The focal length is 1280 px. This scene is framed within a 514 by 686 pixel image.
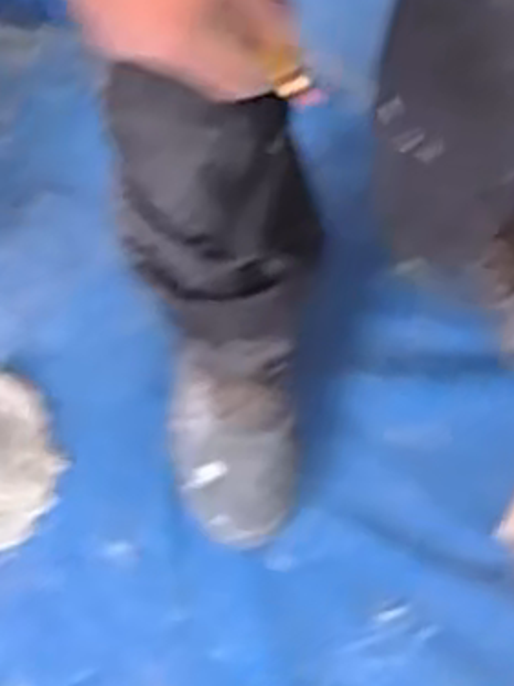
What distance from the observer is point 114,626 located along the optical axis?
110.6 cm

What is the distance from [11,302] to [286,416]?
0.301m

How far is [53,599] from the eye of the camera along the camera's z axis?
1124 millimetres

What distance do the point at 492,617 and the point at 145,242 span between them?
43.8cm

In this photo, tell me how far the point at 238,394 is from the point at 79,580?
223mm

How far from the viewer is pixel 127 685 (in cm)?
108.4

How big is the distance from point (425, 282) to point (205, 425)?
23.7cm

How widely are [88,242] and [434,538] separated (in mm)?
432

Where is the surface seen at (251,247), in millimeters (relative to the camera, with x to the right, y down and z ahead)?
(-4, -72, 1015)

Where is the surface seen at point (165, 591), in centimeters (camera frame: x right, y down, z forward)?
(-8.1, 21.9, 111.3)

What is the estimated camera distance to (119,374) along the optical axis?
3.897 feet

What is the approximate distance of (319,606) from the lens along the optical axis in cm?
109.8

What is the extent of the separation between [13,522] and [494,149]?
0.539 metres

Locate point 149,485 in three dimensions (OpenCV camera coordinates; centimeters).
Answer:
(-9.7, 12.9, 114.9)

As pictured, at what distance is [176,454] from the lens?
113.6 cm

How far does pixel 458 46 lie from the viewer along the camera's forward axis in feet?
2.882

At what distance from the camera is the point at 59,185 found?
1.272 meters

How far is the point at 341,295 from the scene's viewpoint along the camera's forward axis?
47.06 inches
